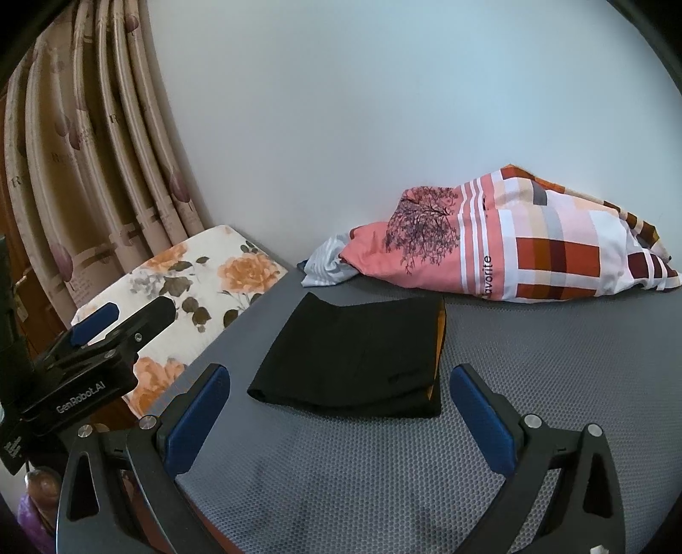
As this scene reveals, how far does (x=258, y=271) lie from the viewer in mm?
750

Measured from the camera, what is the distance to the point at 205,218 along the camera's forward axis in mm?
973

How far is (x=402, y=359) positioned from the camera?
31.6 cm

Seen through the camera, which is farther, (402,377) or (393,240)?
(393,240)

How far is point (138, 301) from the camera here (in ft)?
1.725

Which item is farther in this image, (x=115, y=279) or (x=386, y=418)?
(x=115, y=279)

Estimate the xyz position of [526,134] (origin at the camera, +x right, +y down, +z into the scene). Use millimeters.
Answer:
(369, -306, 354)

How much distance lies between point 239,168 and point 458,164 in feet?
2.138

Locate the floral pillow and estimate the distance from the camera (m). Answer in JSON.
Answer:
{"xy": [200, 281], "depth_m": 0.645}

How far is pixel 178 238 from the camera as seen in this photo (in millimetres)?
844

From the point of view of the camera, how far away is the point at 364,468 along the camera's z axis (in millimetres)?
246

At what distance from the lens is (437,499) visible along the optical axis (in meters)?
0.188

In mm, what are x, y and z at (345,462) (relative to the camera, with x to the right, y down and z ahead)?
(7, 202, 260)

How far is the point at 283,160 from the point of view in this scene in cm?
66.2

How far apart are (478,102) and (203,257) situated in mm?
805

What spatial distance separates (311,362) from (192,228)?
821mm

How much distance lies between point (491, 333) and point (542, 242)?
17.0cm

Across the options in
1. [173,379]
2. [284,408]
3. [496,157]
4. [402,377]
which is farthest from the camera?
[173,379]
